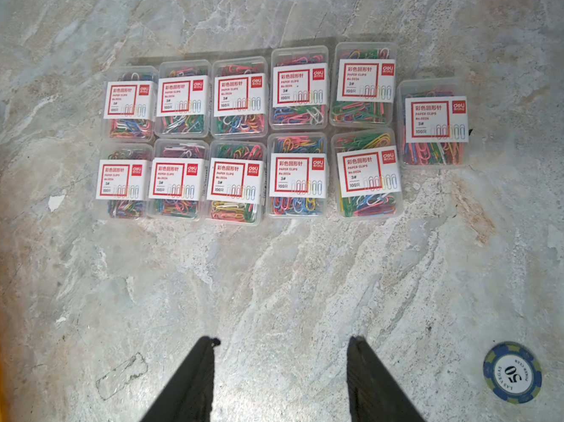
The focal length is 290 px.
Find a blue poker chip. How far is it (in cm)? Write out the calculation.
Pixel: (513, 373)
Opposite edges: (494, 393), (531, 352)
Apparent size = √((531 - 494)² + (393 - 352)²) = 55 px
Actual size ≈ 4.2 cm
Depth = focal length × actual size / apparent size = 290 × 4.2 / 55 = 22.1 cm
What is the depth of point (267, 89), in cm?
26.0
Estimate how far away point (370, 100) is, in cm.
24.3
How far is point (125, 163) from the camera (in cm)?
26.8
